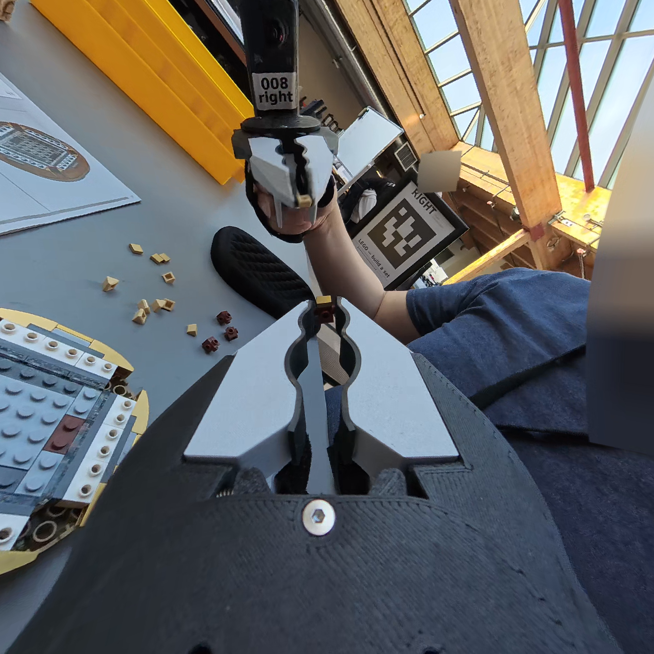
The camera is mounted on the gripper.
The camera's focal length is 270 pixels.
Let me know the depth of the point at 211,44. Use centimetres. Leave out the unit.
126.5
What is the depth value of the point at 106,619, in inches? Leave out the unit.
1.6
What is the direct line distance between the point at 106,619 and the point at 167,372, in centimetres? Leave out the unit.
17.2
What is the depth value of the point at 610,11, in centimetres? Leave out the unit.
384.9
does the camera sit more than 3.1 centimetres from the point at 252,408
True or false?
True
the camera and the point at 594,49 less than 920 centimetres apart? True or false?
True
